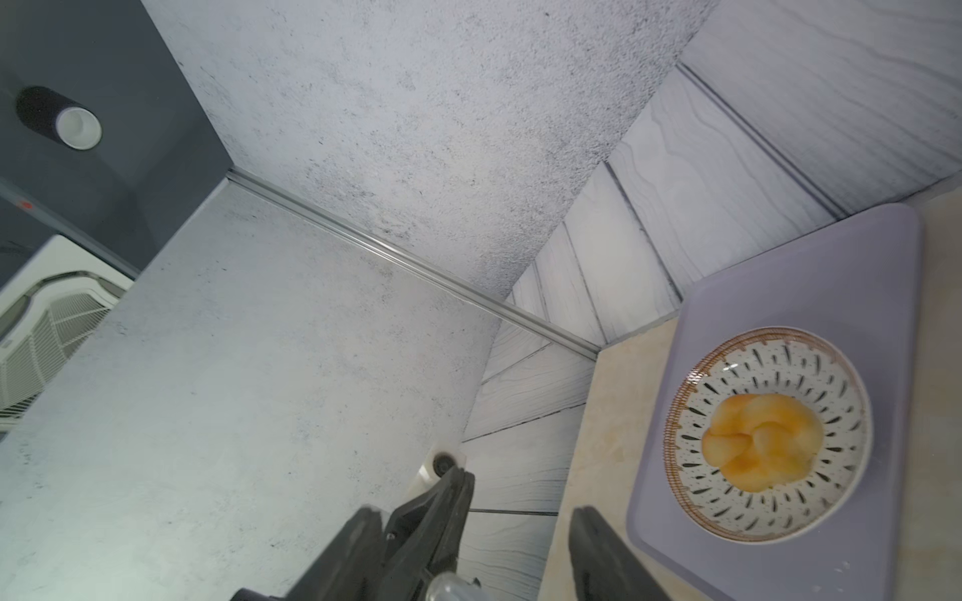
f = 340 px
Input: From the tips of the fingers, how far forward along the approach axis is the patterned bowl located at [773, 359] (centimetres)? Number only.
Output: 23.0
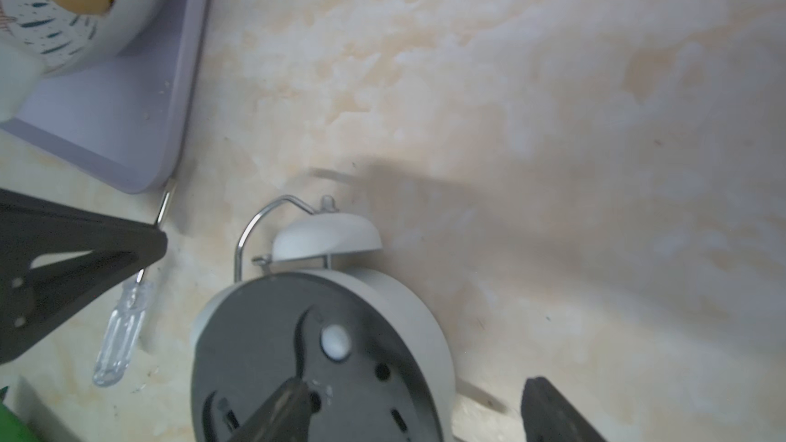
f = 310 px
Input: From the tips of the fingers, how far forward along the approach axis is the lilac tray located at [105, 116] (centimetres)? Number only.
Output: 17.0
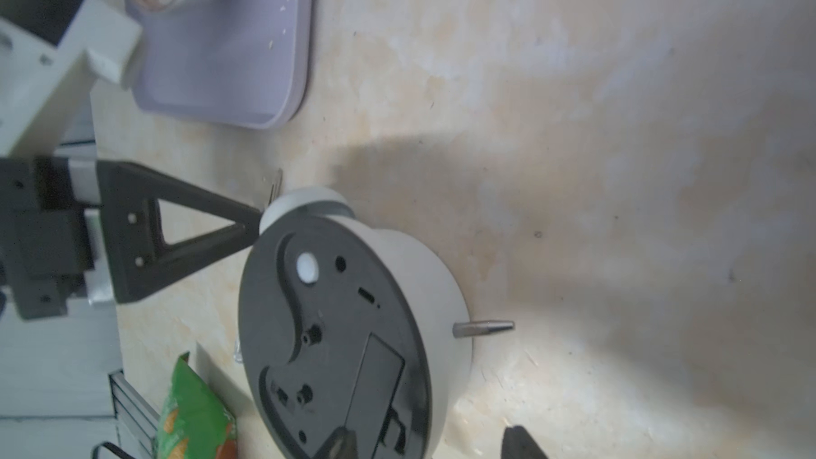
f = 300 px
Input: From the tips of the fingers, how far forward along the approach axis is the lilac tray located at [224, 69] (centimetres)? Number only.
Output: 19.8
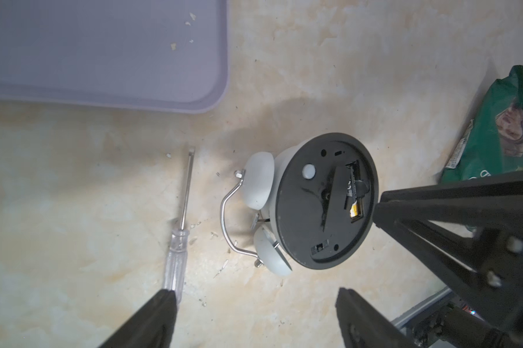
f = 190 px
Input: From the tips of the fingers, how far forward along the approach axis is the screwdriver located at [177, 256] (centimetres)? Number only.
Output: 6.6
